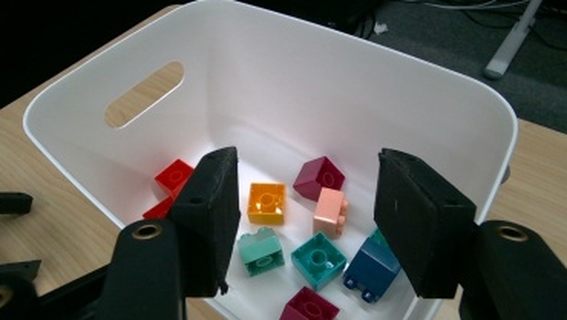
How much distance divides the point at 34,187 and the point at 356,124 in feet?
1.15

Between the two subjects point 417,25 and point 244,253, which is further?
point 417,25

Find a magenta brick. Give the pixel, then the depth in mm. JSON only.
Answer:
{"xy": [307, 317], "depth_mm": 234}

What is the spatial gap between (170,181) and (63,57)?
1.934ft

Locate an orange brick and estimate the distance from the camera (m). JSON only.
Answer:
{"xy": [267, 202], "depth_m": 0.301}

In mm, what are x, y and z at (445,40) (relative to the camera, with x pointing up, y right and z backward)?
(554, 750, -1549)

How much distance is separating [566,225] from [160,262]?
1.159 ft

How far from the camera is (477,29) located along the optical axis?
1579 mm

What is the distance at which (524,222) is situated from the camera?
291mm

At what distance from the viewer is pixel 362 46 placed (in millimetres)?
226

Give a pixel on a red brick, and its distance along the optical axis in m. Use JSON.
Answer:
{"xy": [173, 178], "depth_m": 0.320}

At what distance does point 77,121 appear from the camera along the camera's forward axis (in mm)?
244

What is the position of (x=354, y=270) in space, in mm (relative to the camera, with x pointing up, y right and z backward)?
(-84, 54, -253)

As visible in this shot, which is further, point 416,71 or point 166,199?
point 166,199

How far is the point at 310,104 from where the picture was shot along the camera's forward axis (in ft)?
0.97

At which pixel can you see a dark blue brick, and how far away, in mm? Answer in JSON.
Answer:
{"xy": [373, 270], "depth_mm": 244}

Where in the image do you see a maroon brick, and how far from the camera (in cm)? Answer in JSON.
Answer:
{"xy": [319, 176], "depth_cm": 30.3}

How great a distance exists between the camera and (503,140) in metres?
0.17

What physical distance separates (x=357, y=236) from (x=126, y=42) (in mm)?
245

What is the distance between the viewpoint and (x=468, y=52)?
4.857ft

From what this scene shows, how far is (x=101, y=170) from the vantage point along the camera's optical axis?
0.27m

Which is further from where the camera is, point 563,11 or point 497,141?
point 563,11

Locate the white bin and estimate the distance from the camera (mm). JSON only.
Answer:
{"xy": [446, 95], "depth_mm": 208}
